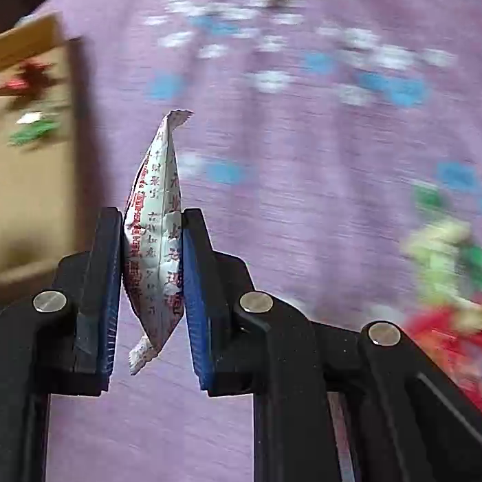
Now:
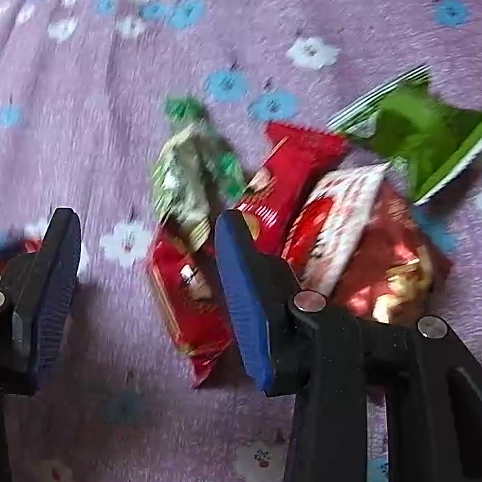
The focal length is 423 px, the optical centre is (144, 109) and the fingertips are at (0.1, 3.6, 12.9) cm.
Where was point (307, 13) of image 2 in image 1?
out of view
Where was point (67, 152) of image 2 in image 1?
[304, 224]
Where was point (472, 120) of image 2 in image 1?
out of view
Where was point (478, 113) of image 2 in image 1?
out of view
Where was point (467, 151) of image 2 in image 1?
out of view
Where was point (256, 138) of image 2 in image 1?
out of view
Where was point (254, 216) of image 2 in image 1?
out of view
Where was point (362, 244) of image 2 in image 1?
out of view
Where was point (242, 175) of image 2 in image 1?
out of view
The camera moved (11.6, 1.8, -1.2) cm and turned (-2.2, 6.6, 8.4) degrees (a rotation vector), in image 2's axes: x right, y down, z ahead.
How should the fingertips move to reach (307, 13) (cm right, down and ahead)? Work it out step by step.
Same point in image 1: out of view, so can't triangulate
Estimated depth ≈ 23.1 cm
Right of the camera ≈ 9.5 cm
Down from the camera ≈ -5.6 cm
From the fingertips = (right, down, depth) − fingertips = (9.5, -5.6, 23.1) − (0.1, 3.6, 12.9) = (9.4, -9.2, 10.2) cm
If I closed now, would that point be between the fingertips? no
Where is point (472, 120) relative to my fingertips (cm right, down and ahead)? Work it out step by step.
Same point in image 1: out of view, so can't triangulate
Estimated depth ≈ 12.9 cm
Right of the camera ≈ 12.8 cm
Down from the camera ≈ 0.4 cm
From the fingertips = (right, down, depth) − fingertips = (12.8, 0.4, 12.9) − (0.1, 3.6, 12.9) = (12.7, -3.2, 0.0) cm
If I closed now, would that point be between the fingertips? no
